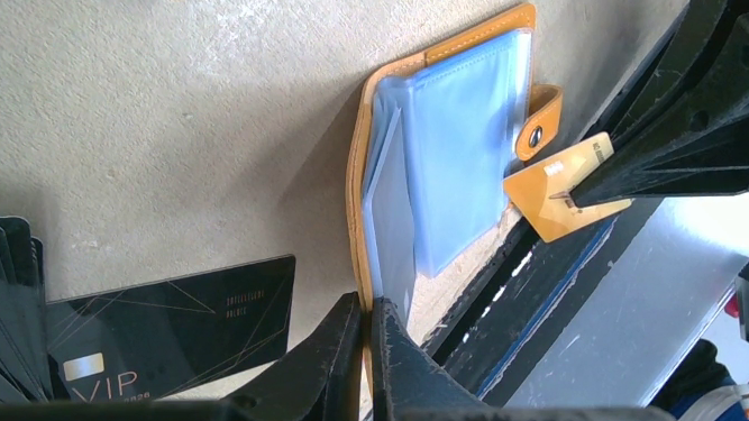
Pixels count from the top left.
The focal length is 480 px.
The fingertips would draw level with the orange-gold card at (x=538, y=186) after a forward move of 9.4 cm.
Compared with the jaws, the orange-gold card at (x=538, y=186) is off to the right.
